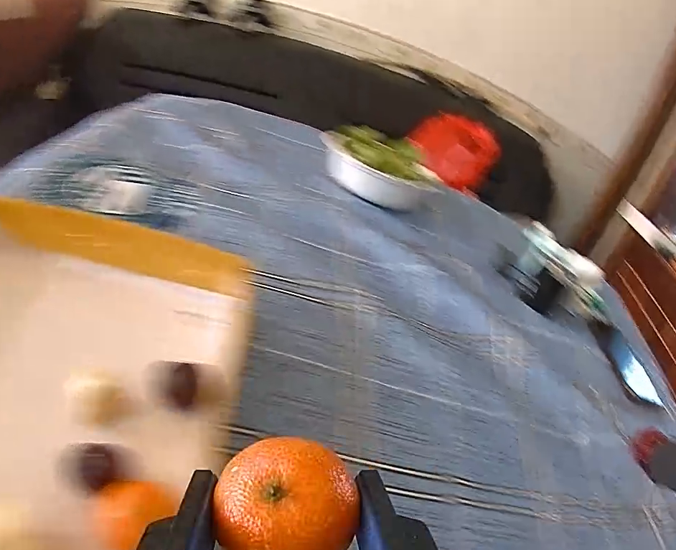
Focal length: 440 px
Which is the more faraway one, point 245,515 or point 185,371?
Point 185,371.

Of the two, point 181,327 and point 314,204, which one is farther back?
Point 314,204.

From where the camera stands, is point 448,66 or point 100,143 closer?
Point 100,143.

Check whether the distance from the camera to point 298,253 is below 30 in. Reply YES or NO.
YES.

